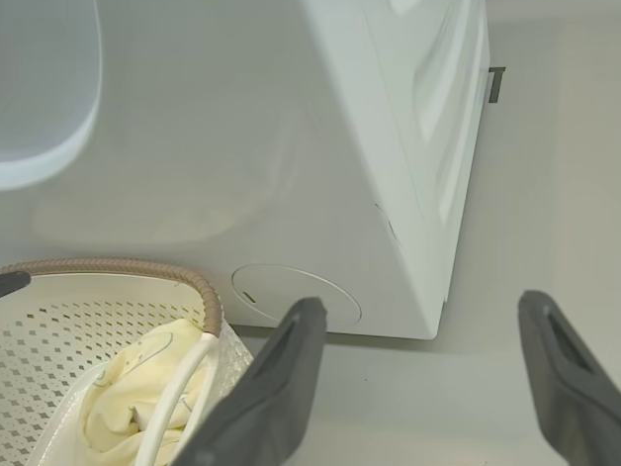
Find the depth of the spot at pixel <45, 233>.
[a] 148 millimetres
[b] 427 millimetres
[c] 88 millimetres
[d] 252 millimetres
[b]
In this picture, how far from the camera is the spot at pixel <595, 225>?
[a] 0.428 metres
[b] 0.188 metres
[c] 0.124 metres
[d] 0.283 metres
[a]
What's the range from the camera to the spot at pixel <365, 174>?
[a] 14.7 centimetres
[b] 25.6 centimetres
[b]
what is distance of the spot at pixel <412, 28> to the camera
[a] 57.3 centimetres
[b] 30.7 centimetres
[b]
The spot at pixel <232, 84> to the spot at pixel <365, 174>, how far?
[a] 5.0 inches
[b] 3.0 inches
[b]
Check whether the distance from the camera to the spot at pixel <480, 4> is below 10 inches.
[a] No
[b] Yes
[a]
